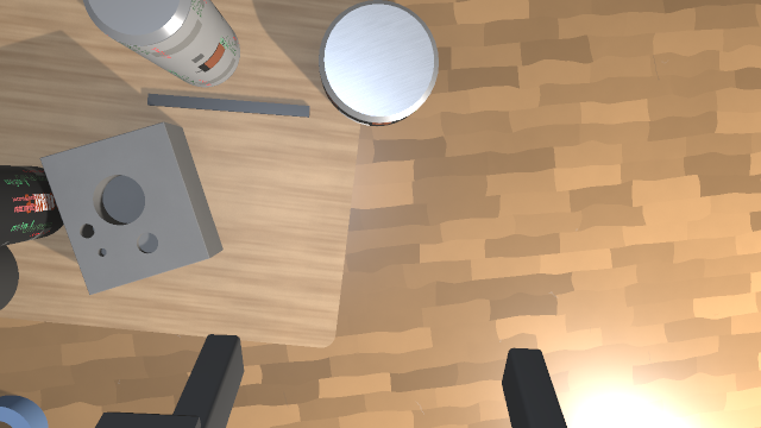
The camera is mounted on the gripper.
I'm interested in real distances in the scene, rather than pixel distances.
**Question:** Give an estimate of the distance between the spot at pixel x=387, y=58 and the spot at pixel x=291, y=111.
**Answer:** 8.3 cm.

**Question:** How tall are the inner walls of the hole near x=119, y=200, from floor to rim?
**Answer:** 1.5 cm.

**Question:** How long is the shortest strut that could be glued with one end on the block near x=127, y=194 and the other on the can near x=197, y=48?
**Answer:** 3.2 cm.

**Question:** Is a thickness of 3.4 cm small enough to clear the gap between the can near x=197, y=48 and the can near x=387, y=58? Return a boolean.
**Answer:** True

